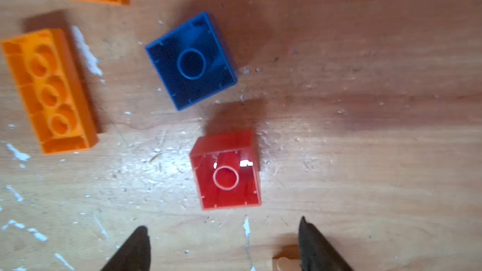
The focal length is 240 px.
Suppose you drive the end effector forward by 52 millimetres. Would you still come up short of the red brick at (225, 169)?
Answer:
no
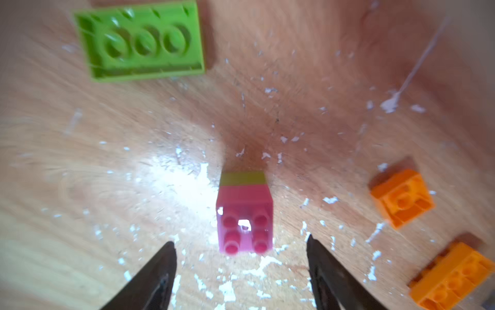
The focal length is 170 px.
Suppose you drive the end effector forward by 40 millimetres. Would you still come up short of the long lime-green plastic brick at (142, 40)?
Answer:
yes
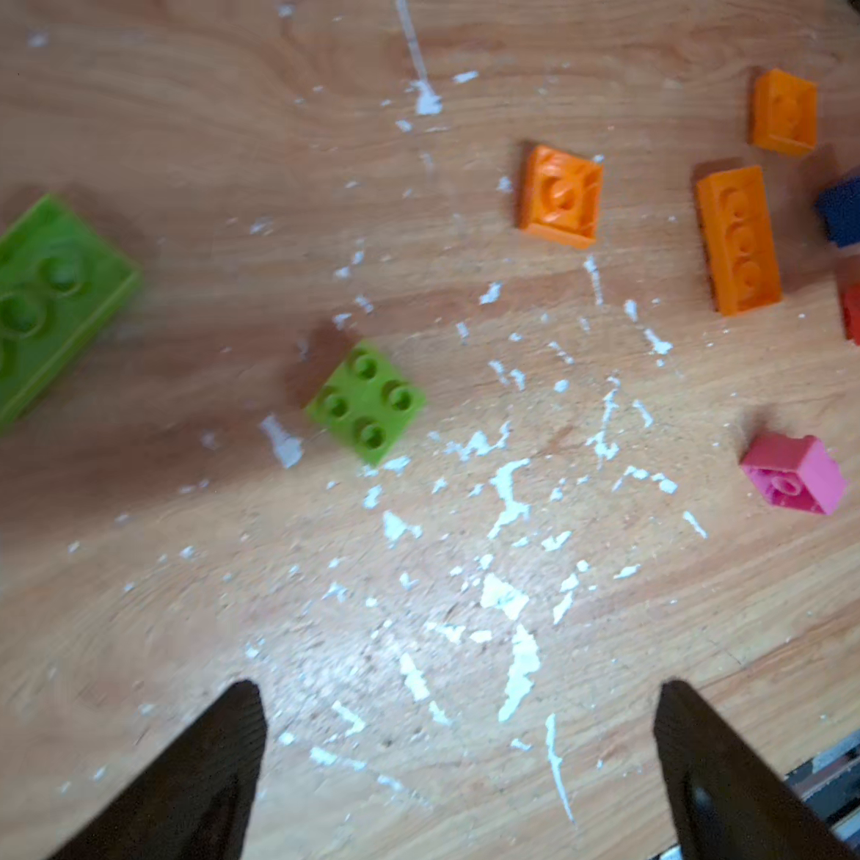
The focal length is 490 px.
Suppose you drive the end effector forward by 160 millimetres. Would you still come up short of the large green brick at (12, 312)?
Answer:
no
